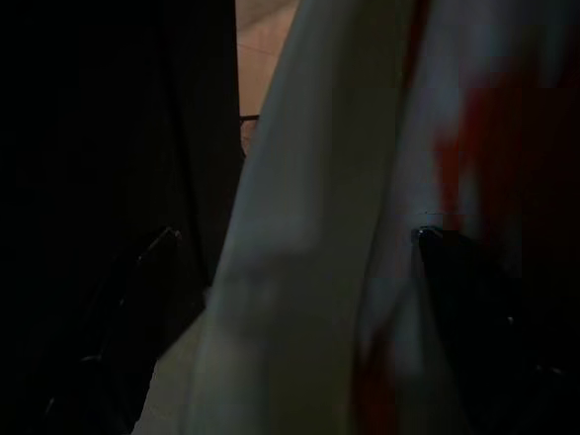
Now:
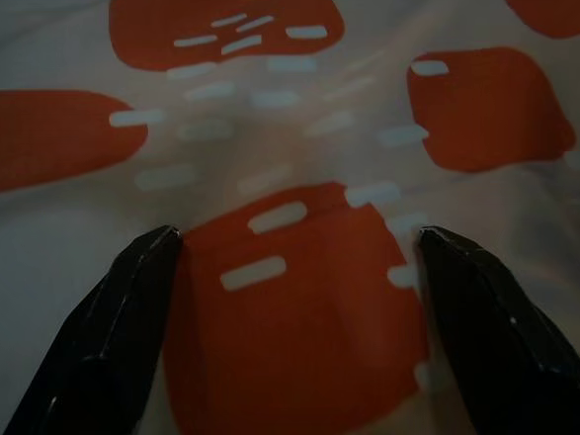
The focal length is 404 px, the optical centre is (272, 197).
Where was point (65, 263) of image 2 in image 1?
out of view
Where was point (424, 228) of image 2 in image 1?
on the gripper
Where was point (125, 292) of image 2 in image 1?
on the gripper
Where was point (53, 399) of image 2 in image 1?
on the gripper
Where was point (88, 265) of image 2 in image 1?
out of view
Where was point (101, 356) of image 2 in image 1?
on the gripper
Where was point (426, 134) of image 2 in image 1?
out of view
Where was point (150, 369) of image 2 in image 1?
on the gripper
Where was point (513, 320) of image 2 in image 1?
on the gripper
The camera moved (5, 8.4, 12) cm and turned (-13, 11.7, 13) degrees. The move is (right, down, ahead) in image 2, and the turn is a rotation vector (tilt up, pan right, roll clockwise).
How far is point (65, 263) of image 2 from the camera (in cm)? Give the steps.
Same point in image 1: out of view, so can't triangulate
Estimated depth ≈ 9.9 cm
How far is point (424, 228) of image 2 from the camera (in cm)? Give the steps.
Same point in image 1: it moves with the camera, so can't triangulate
Estimated depth ≈ 10.6 cm
